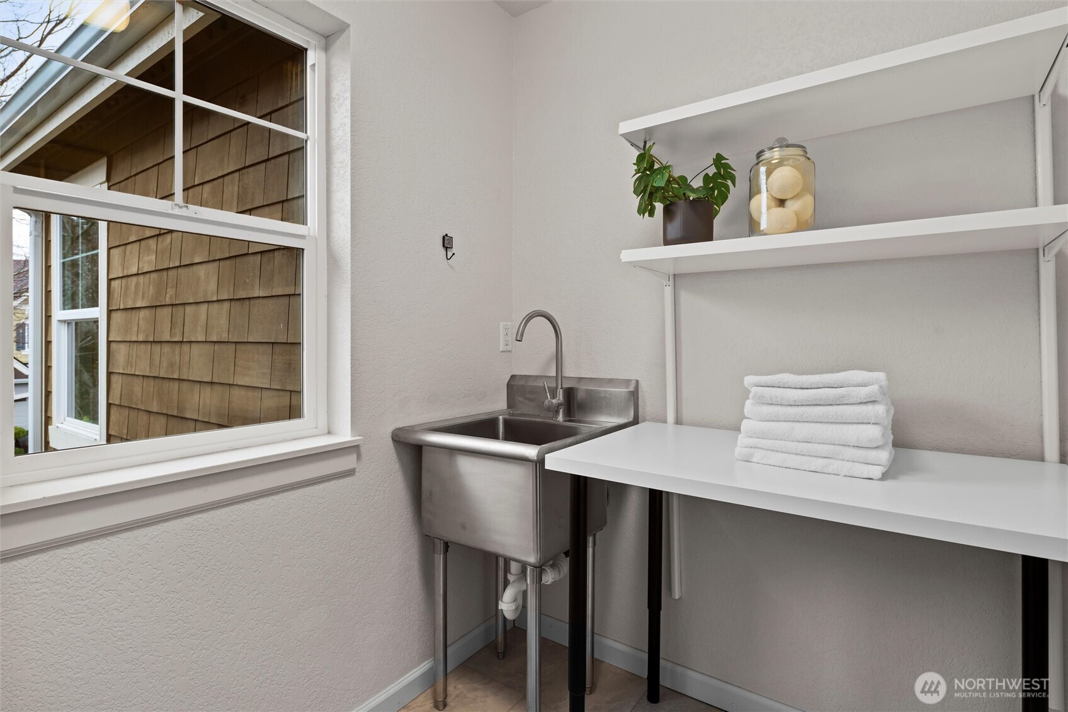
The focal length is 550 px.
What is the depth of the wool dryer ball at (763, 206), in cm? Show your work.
Endpoints: (752, 218), (779, 199)
Actual span ≈ 7.9 cm
Span in the image = sqrt((779 - 752)^2 + (218 - 199)^2) = 33 px
Distance from the camera = focal length * actual span / span in the image = 550 * 7.9 / 33 = 131.7 cm
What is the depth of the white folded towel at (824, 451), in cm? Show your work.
Endpoints: (737, 446), (893, 454)
Actual span ≈ 31.6 cm
Span in the image = sqrt((893 - 737)^2 + (454 - 446)^2) = 156 px
Distance from the camera = focal length * actual span / span in the image = 550 * 31.6 / 156 = 111.4 cm
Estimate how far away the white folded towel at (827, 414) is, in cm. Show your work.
Endpoints: (744, 411), (893, 413)
Actual span ≈ 30.8 cm
Span in the image = sqrt((893 - 744)^2 + (413 - 411)^2) = 149 px
Distance from the camera = focal length * actual span / span in the image = 550 * 30.8 / 149 = 113.7 cm
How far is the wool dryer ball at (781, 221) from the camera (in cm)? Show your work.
Endpoints: (762, 229), (795, 229)
Actual span ≈ 7.9 cm
Span in the image = 795 - 762 = 33 px
Distance from the camera = focal length * actual span / span in the image = 550 * 7.9 / 33 = 131.7 cm
